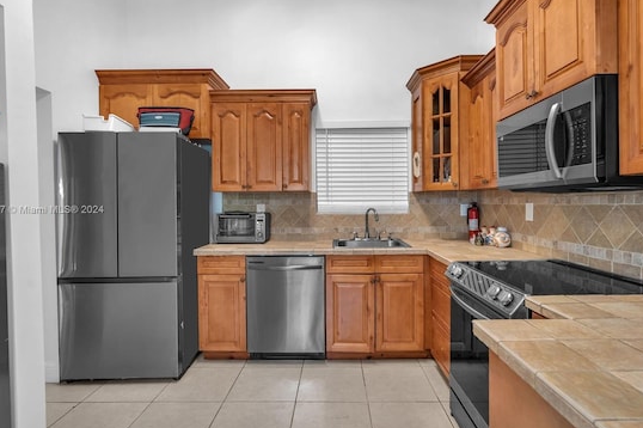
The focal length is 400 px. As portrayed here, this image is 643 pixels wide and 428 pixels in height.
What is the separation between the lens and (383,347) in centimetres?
318

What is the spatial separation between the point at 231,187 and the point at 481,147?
6.83 feet

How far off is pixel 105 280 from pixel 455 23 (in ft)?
12.2

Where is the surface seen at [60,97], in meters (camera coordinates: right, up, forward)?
(-1.91, 0.85, 2.99)

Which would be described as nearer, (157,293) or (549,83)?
(549,83)

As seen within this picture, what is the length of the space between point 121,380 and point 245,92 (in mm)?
2444

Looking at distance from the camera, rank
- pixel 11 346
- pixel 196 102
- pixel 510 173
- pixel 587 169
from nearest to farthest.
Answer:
pixel 587 169
pixel 11 346
pixel 510 173
pixel 196 102

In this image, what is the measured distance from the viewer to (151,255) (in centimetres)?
292

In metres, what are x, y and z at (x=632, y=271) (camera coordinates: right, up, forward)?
(1.47, -0.27, 1.86)

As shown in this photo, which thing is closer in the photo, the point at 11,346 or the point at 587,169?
the point at 587,169

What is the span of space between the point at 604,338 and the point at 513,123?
1373mm

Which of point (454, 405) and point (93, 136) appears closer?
point (454, 405)

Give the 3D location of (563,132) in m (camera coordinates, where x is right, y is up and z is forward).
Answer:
(1.01, 0.34, 1.63)

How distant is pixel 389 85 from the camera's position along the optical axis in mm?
3832

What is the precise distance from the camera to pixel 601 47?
56.1 inches

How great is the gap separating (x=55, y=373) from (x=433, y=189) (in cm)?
317

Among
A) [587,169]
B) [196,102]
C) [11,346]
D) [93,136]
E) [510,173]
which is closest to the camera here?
[587,169]

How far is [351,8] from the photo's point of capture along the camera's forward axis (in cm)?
382

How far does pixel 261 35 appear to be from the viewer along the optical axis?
12.7ft

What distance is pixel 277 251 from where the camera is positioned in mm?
3194

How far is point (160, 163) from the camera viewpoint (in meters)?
2.90

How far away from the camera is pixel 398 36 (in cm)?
381

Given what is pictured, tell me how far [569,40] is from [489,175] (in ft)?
4.20
